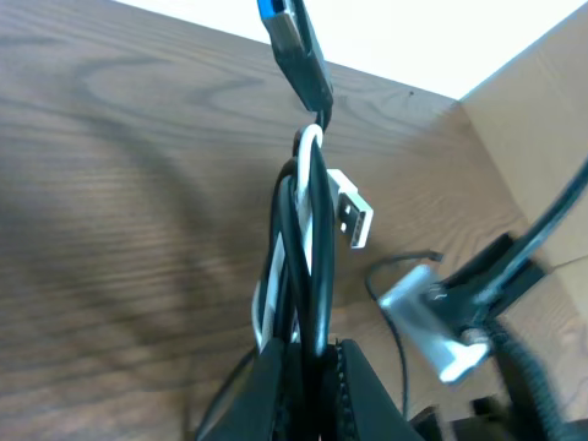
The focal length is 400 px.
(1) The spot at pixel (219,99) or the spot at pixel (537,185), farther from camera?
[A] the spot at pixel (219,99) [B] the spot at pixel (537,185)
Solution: B
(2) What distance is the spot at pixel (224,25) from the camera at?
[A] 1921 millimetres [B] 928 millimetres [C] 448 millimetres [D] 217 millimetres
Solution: C
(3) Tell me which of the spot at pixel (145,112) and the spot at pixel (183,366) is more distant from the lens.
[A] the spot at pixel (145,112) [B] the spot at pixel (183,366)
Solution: A
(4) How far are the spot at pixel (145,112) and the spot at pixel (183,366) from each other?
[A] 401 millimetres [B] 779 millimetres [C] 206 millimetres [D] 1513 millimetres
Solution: C
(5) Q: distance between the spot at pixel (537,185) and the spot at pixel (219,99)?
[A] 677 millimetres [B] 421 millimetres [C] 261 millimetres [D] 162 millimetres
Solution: A
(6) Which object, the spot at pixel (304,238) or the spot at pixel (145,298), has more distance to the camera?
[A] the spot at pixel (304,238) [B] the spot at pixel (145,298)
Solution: B
